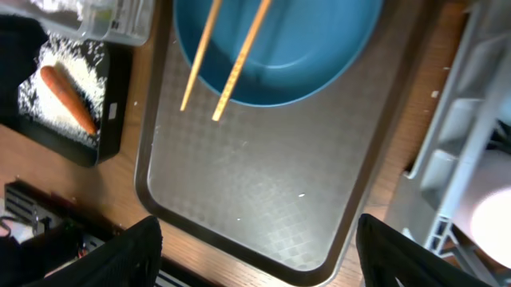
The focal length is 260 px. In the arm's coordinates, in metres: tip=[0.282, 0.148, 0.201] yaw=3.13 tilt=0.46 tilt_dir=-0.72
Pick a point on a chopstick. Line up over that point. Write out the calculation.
Chopstick: at (259, 13)
Going straight down, the gripper lands at: (320, 150)
Offset right in the image ≈ -0.053 m
Offset up in the image ≈ 0.132 m
Image right, in the arm's axes = (cos(yaw), sin(yaw)) = (cos(3.13), sin(3.13)) = (-1.000, 0.012)
Image up, in the arm's axes = (-sin(yaw), cos(yaw)) = (-0.012, -1.000)
Move = offset right × image right + offset up × image up = -0.053 × (-1.000, 0.012) + 0.132 × (-0.012, -1.000) = (0.051, -0.133) m
Goal = tip + move = (0.282, 0.148) + (0.051, -0.133) = (0.333, 0.015) m
Distance to move = √(0.051² + (-0.133)²) = 0.142 m
Lined up before the move (within 0.02 m)? 0.142 ≥ 0.02, so no
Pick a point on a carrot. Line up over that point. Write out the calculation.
Carrot: at (56, 80)
Going straight down, the gripper lands at: (320, 150)
Offset right in the image ≈ -0.399 m
Offset up in the image ≈ 0.086 m
Image right, in the arm's axes = (cos(yaw), sin(yaw)) = (cos(3.13), sin(3.13)) = (-1.000, 0.012)
Image up, in the arm's axes = (-sin(yaw), cos(yaw)) = (-0.012, -1.000)
Move = offset right × image right + offset up × image up = -0.399 × (-1.000, 0.012) + 0.086 × (-0.012, -1.000) = (0.398, -0.091) m
Goal = tip + move = (0.282, 0.148) + (0.398, -0.091) = (0.680, 0.057) m
Distance to move = √(0.398² + (-0.091)²) = 0.408 m
Lined up before the move (within 0.02 m)? 0.408 ≥ 0.02, so no
